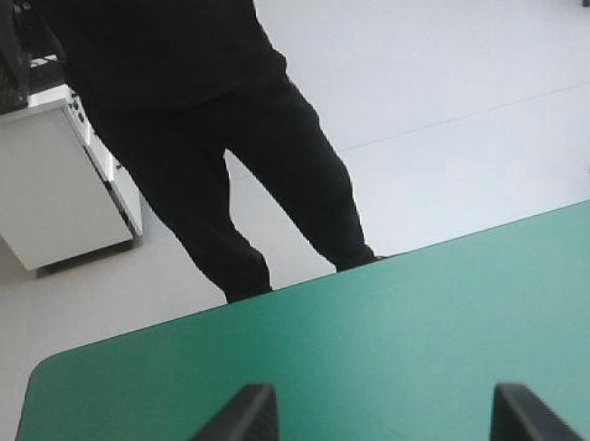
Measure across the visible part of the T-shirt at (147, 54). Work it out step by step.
Real size ≈ 36.8 cm
Opposite edges: (66, 54), (273, 54)
Size in pixels = 273 - 66 = 207 px
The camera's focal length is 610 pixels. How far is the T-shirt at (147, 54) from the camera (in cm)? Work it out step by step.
Depth = focal length × real size / size in pixels = 610 × 36.8 / 207 = 108.4 cm
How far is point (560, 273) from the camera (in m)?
0.753
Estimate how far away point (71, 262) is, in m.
2.360
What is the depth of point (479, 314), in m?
0.726
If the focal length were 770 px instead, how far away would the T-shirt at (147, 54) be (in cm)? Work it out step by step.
Depth = focal length × real size / size in pixels = 770 × 36.8 / 207 = 136.9 cm
